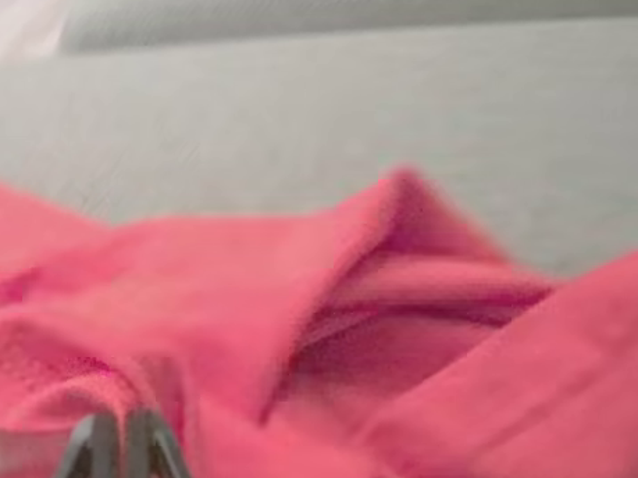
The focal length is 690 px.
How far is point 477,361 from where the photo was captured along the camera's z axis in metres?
0.145

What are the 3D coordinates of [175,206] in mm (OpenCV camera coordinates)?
(-52, -13, 257)

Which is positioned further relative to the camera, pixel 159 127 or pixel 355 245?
pixel 159 127

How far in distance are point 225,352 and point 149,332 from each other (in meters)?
0.017

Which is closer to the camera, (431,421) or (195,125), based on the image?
(431,421)

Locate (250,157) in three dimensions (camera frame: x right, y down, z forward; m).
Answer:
(-0.026, -0.031, 0.278)

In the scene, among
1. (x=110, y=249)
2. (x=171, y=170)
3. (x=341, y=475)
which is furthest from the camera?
(x=171, y=170)

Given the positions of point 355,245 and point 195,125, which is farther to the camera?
point 195,125

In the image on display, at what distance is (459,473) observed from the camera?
5.33 inches

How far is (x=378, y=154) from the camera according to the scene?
0.269 meters

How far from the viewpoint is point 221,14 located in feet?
1.768

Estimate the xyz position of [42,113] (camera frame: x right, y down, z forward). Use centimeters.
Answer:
(-13.8, -6.7, 34.3)

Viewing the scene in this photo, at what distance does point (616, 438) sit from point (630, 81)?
7.64 inches

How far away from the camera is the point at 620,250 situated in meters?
0.218

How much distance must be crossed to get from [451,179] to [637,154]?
0.054 metres

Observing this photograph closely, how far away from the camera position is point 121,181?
0.276 meters

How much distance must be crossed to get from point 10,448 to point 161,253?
0.205 ft

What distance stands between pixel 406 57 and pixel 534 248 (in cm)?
14.2

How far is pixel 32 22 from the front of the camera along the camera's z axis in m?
1.524

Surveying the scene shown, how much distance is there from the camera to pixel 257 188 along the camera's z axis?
0.260 metres

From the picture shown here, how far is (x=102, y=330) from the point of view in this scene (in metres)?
0.142

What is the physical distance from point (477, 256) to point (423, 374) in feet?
0.107

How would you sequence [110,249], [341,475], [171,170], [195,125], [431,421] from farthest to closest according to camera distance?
[195,125]
[171,170]
[110,249]
[431,421]
[341,475]
